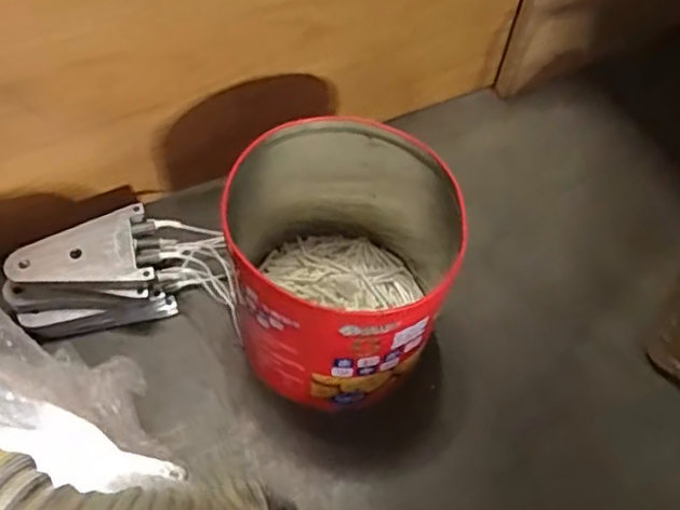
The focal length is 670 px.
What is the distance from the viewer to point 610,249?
22.74 inches

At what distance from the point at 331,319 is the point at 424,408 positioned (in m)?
0.157

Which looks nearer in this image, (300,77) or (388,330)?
(388,330)

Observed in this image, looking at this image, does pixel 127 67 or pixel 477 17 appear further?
pixel 477 17

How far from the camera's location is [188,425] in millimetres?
506

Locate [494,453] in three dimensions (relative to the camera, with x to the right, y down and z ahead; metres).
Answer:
(0.110, 0.142, 0.479)

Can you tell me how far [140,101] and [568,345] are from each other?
378mm

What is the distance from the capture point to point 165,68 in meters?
0.483

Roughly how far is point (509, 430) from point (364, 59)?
319 mm

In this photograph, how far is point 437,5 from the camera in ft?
1.838

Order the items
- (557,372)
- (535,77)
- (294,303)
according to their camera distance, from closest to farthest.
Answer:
(294,303), (557,372), (535,77)

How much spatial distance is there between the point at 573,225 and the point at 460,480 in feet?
0.825

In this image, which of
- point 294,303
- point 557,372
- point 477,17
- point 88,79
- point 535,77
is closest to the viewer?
point 294,303

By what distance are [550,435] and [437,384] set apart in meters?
0.089

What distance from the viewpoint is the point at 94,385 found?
1.319ft

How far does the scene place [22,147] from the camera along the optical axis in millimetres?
477

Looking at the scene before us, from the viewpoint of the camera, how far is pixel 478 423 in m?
0.490

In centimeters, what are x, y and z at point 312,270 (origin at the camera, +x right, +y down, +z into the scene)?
(-2.2, 1.3, 54.7)

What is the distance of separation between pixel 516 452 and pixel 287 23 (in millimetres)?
356

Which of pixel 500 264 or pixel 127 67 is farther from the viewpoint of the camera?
pixel 500 264

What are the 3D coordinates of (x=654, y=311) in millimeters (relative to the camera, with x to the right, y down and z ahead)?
(256, 46, 546)

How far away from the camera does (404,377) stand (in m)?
0.507

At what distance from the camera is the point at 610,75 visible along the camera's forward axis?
2.253ft
